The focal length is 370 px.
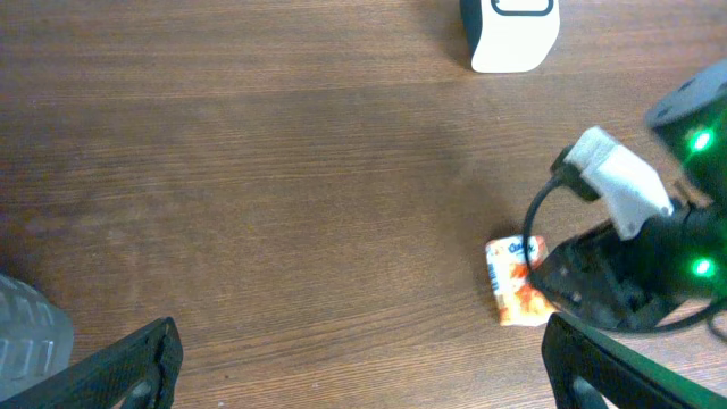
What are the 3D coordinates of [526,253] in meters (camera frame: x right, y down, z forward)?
(0.145, 0.043, 0.330)

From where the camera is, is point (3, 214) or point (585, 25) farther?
point (585, 25)

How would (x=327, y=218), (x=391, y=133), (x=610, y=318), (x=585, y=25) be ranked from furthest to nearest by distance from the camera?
(x=585, y=25), (x=391, y=133), (x=327, y=218), (x=610, y=318)

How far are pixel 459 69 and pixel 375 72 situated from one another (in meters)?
0.103

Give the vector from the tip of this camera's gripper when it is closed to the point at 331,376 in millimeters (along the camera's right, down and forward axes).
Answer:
(-28, 112, 217)

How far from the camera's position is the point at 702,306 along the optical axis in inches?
13.87

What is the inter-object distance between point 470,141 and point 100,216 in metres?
0.378

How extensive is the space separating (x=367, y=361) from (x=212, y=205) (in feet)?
0.668

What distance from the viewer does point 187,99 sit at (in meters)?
0.388

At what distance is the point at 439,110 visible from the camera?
419 millimetres

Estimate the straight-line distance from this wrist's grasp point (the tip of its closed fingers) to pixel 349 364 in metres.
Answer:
0.245

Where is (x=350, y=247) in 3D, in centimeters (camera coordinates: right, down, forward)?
(-1.4, 4.0, 35.3)

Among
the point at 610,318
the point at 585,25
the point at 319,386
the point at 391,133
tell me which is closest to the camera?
the point at 610,318

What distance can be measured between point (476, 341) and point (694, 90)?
24.5cm

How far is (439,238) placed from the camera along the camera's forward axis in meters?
0.367

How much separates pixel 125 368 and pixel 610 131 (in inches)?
20.31

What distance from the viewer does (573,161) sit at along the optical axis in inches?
10.72

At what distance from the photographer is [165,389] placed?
3.45 inches

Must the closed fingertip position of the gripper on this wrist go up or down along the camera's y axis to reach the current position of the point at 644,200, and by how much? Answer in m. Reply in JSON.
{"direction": "up", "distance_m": 0.037}

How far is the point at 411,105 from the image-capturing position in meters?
0.417

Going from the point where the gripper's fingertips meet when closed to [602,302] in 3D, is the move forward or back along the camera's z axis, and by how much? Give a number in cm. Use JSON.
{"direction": "forward", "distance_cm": 16.1}

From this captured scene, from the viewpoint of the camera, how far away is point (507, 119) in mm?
426

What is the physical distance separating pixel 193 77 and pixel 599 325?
1.446 ft

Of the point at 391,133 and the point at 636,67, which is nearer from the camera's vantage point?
the point at 391,133

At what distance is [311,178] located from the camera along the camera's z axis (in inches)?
14.69

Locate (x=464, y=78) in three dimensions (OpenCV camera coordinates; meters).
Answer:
(0.118, -0.151, 0.439)

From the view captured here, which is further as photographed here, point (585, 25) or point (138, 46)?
point (585, 25)
